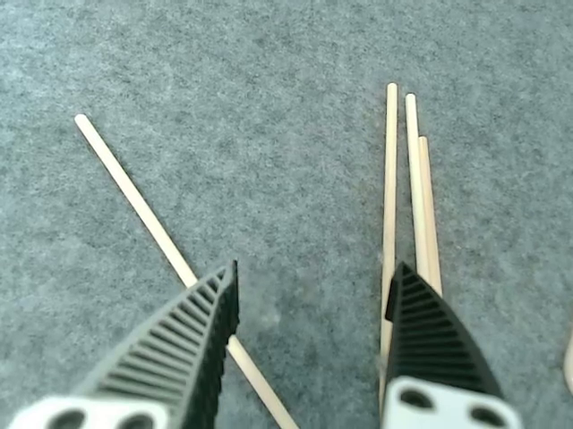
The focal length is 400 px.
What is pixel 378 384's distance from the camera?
0.18m

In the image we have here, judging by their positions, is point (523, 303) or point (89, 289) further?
point (523, 303)

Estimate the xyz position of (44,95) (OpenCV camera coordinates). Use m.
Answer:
(-0.114, -0.057, 0.191)

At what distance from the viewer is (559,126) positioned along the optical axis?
24.8cm

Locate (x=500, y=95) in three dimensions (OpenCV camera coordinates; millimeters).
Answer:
(131, -73, 247)

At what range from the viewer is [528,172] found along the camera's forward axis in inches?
9.12

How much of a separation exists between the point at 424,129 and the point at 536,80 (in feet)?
0.31

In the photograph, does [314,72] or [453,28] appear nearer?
[314,72]

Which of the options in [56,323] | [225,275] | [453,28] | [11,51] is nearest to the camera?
[225,275]

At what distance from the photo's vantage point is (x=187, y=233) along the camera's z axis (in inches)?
7.15

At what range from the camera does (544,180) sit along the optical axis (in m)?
0.23

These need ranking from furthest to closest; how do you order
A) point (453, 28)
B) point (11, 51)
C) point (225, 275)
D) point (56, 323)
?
point (453, 28)
point (11, 51)
point (56, 323)
point (225, 275)

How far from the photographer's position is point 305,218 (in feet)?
0.64

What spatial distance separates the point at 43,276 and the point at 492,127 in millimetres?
244

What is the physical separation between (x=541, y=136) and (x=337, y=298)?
16.5 cm

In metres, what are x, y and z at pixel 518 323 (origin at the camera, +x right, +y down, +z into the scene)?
(0.115, 0.054, 0.200)

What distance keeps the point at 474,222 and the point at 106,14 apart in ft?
0.73

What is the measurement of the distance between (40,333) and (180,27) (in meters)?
0.16

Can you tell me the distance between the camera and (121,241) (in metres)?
0.17

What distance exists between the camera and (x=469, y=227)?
21.2cm

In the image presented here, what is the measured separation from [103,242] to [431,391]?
0.14m

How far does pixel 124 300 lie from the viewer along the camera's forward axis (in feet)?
0.55

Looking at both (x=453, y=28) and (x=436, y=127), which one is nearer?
(x=436, y=127)
